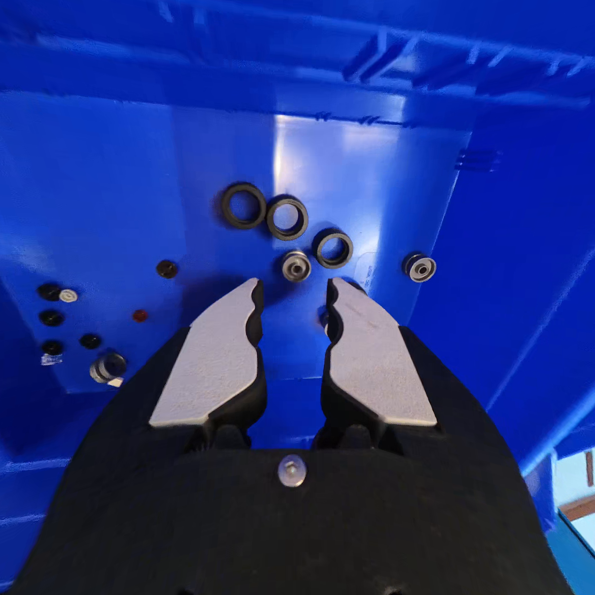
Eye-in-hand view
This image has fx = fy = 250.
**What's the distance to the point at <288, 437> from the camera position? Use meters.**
Approximately 0.171 metres.

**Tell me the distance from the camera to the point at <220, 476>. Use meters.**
Approximately 0.049 metres.

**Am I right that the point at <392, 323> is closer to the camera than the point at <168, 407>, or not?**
No.

